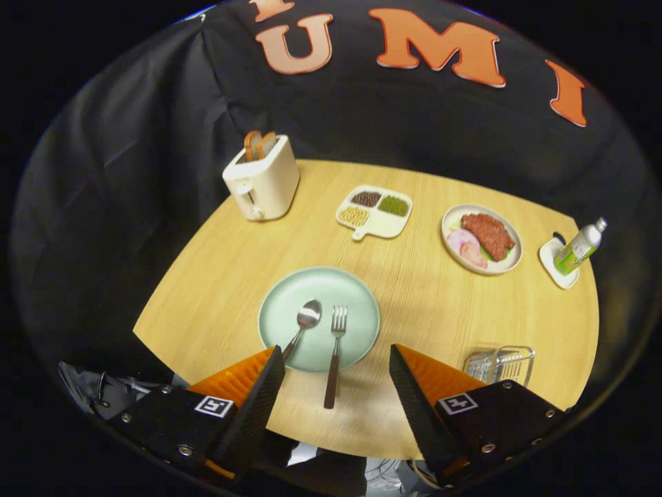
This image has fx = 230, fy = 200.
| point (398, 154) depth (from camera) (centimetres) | 67.2 |
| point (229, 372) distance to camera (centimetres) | 9.8 |
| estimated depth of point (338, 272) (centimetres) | 41.9 |
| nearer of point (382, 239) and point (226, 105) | point (382, 239) |
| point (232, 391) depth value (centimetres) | 7.9 |
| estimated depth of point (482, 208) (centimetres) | 47.2 |
